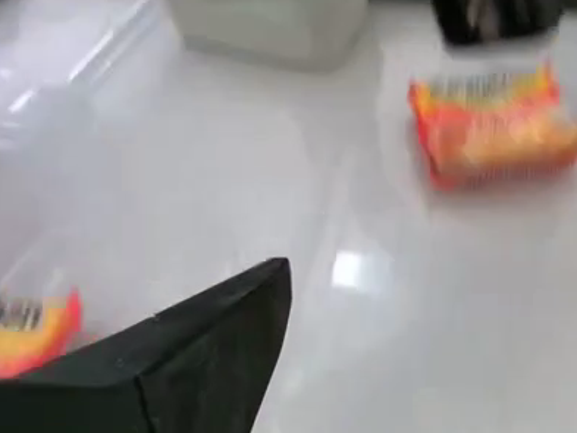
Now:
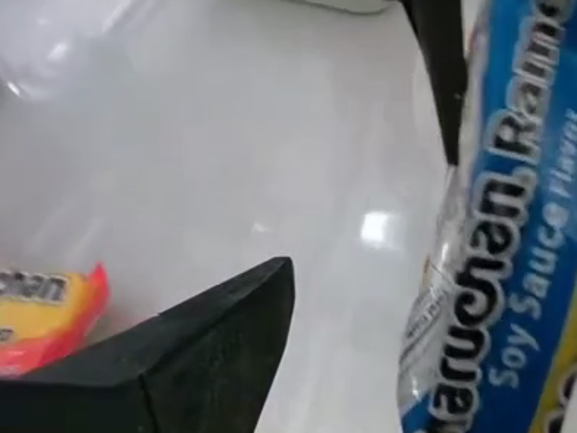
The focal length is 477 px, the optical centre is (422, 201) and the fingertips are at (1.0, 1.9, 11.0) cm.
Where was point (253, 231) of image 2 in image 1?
[224, 262]
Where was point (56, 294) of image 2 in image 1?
[33, 322]
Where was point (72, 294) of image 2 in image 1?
[48, 321]
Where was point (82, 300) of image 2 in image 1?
[58, 326]
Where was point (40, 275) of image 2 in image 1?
[18, 305]
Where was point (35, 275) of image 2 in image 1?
[14, 305]
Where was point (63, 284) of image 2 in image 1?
[40, 313]
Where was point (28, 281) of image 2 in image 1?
[7, 311]
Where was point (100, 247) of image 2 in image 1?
[73, 280]
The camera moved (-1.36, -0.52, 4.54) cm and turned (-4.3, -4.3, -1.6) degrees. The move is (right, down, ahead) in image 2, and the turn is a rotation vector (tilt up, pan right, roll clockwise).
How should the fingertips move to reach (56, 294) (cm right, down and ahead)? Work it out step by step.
Same point in image 1: (33, 322)
Lens distortion: small
With the camera's turn undone = (33, 322) rotated by (4.3, 4.3, 1.6) degrees = (92, 269)
Shift in x = 92 - 56 = 36 px
Pixels from centre = 92 - 422 = -330 px
Depth = (focal length * move right - pixels from centre * move ahead) / shift = (477 * (-1.36) - (-330) * 4.54) / 36 = (-648.72 - (-1498.2)) / 36 = 849.48 / 36 = 23.6 cm
Right of the camera ≈ -18.4 cm
Down from the camera ≈ 4.7 cm
From the fingertips = (right, down, depth) - fingertips = (-18.4, 4.7, 23.6) - (1.0, 1.9, 11.0) = (-19.4, 2.8, 12.6) cm
Is that point where the fingertips would close? no
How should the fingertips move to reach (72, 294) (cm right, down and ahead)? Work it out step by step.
Same point in image 1: (48, 321)
Lens distortion: small
With the camera's turn undone = (48, 321) rotated by (4.3, 4.3, 1.6) degrees = (105, 269)
Shift in x = 105 - 72 = 33 px
Pixels from centre = 105 - 422 = -317 px
Depth = (focal length * move right - pixels from centre * move ahead) / shift = (477 * (-1.36) - (-317) * 4.54) / 33 = (-648.72 - (-1439.18)) / 33 = 790.46 / 33 = 24.0 cm
Right of the camera ≈ -17.8 cm
Down from the camera ≈ 4.8 cm
From the fingertips = (right, down, depth) - fingertips = (-17.8, 4.8, 24.0) - (1.0, 1.9, 11.0) = (-18.8, 2.9, 13.0) cm
Is that point where the fingertips would close? no
